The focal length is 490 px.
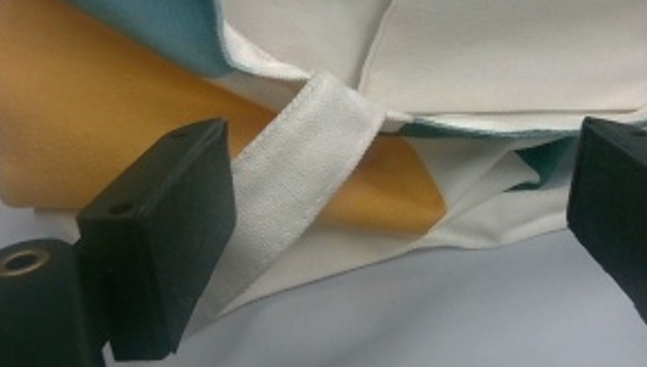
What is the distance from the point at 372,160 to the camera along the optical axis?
16.4 centimetres

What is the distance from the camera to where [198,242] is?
86mm

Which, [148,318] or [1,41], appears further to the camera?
[1,41]

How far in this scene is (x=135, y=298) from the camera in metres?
0.073

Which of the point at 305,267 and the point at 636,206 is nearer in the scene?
the point at 636,206

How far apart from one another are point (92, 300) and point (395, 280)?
0.130m

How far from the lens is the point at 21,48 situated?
5.57 inches

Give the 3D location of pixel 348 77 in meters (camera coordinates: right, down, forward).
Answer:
(0.009, -0.037, 0.167)

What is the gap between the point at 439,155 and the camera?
0.559ft

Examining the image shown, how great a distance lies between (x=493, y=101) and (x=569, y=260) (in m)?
0.076

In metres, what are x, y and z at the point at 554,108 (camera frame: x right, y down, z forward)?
(0.096, -0.031, 0.192)

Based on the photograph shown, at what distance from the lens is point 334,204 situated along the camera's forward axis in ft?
0.509

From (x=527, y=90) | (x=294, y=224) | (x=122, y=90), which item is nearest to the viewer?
(x=294, y=224)

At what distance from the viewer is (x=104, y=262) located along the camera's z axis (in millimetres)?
72

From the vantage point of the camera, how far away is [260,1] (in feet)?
0.498

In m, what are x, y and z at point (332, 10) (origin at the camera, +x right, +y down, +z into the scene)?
(0.003, -0.055, 0.154)

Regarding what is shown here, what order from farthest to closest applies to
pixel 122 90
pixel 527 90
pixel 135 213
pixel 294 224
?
pixel 527 90
pixel 122 90
pixel 294 224
pixel 135 213

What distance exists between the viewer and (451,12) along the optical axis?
0.155m

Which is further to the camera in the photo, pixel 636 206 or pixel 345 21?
pixel 345 21

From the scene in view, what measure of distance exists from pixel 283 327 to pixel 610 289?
0.438ft

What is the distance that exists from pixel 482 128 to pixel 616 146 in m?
0.068

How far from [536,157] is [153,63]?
0.491 ft

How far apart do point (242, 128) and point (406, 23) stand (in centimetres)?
6.3
